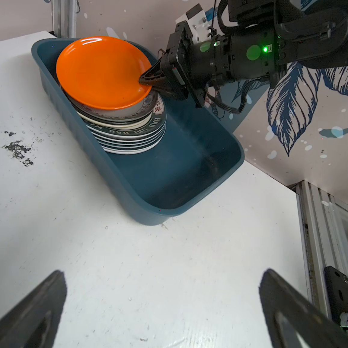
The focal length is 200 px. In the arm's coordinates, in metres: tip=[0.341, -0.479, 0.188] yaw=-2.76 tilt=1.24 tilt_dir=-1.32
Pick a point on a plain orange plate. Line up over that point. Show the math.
Plain orange plate: at (99, 73)
Where the gripper would land: (105, 328)
Offset right in the picture ≈ -0.078 m
Offset up in the picture ≈ 0.316 m
Picture right, in the arm's axes = (cos(yaw), sin(yaw)) = (cos(-2.76), sin(-2.76)) = (-0.928, -0.372)
Picture up, in the arm's axes = (-sin(yaw), cos(yaw)) = (0.372, -0.928)
Move = offset right × picture right + offset up × picture up = -0.078 × (-0.928, -0.372) + 0.316 × (0.372, -0.928) = (0.190, -0.264) m
Goal = tip + move = (0.341, -0.479) + (0.190, -0.264) = (0.531, -0.743) m
Length of the move = √(0.190² + (-0.264)²) = 0.325 m
Already lined up (within 0.02 m)? 0.325 ≥ 0.02, so no
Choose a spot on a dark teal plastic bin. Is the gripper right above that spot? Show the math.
Dark teal plastic bin: at (172, 174)
Where the gripper would land: (105, 328)
Offset right in the picture ≈ 0.081 m
Offset up in the picture ≈ 0.209 m
Picture right, in the arm's axes = (cos(yaw), sin(yaw)) = (cos(-2.76), sin(-2.76)) = (-0.928, -0.372)
Picture up, in the arm's axes = (-sin(yaw), cos(yaw)) = (0.372, -0.928)
Move = offset right × picture right + offset up × picture up = 0.081 × (-0.928, -0.372) + 0.209 × (0.372, -0.928) = (0.003, -0.224) m
Goal = tip + move = (0.341, -0.479) + (0.003, -0.224) = (0.344, -0.703) m
Length of the move = √(0.003² + (-0.224)²) = 0.224 m
Lined up (within 0.02 m)? 0.224 ≥ 0.02, so no
